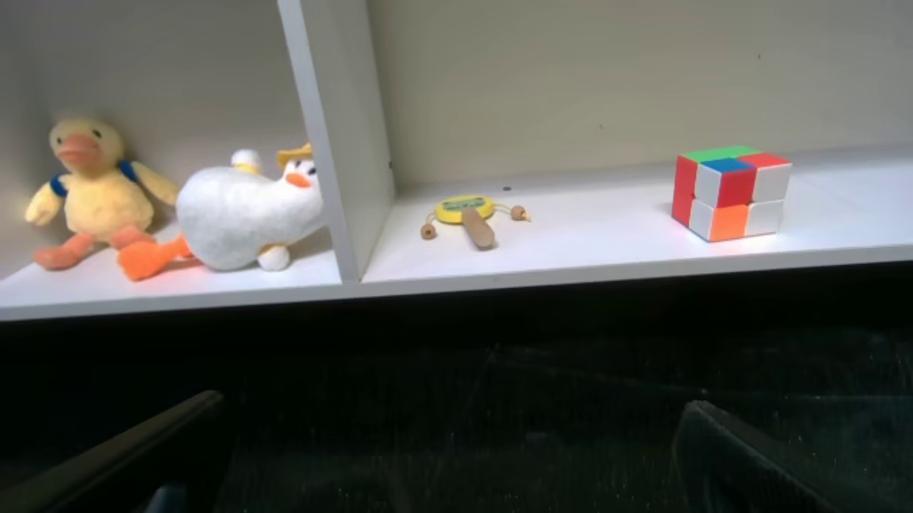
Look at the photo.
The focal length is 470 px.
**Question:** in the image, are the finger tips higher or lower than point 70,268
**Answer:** lower

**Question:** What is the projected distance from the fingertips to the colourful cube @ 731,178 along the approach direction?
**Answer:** roughly 0.218 meters

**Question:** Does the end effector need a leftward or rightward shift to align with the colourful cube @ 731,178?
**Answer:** right

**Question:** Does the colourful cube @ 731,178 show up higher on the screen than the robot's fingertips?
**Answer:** yes

